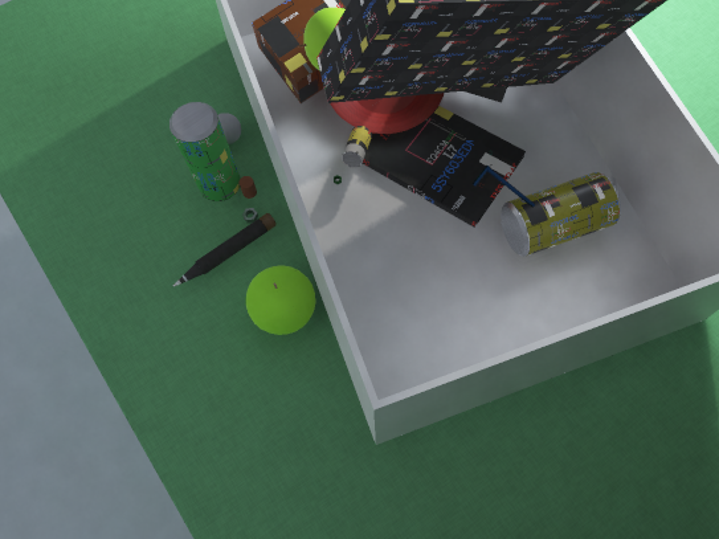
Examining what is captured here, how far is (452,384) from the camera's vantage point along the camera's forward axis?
1.869 feet

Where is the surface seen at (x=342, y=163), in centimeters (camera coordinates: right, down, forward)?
(-2.2, -13.5, 84.6)

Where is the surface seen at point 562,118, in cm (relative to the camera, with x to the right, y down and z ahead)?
(26.5, -19.7, 86.4)

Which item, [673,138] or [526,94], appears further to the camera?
[526,94]

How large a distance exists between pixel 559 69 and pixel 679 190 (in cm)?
19.9

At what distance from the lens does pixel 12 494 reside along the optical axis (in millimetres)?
1587

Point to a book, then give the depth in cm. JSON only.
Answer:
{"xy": [445, 163], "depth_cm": 82.8}

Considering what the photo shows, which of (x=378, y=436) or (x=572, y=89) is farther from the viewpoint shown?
(x=572, y=89)

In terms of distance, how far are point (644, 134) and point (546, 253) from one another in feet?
0.56

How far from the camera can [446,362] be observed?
734mm

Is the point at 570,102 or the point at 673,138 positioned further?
the point at 570,102

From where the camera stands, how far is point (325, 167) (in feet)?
2.77

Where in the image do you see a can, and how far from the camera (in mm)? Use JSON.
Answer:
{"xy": [560, 213], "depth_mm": 734}

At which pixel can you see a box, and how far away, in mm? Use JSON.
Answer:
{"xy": [482, 20], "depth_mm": 600}

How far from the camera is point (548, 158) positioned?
83.9 centimetres

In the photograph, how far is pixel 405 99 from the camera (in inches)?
33.85

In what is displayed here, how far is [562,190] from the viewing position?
748mm

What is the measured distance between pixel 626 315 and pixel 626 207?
27.6cm

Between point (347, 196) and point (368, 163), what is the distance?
2.01 inches

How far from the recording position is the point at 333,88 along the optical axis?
0.69 meters
